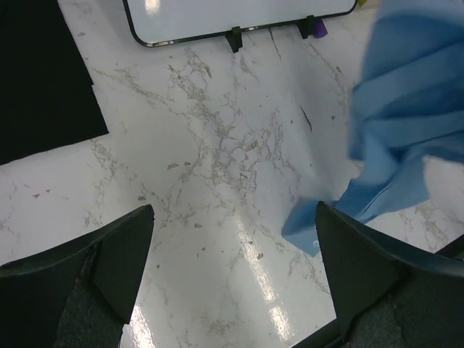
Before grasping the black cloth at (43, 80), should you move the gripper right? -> nope
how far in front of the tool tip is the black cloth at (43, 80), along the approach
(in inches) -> 9.8 inches
